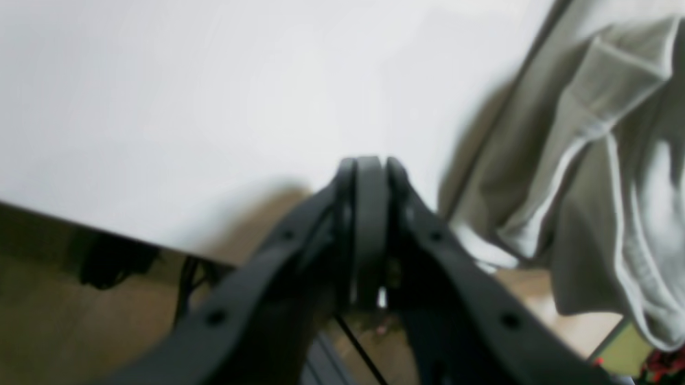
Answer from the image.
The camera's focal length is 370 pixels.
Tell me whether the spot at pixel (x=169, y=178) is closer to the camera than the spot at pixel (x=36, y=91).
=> No.
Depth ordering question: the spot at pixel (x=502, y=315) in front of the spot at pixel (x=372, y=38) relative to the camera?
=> Yes.
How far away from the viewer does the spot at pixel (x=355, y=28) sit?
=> 125 millimeters.
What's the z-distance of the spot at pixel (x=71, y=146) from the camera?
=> 104 millimeters.
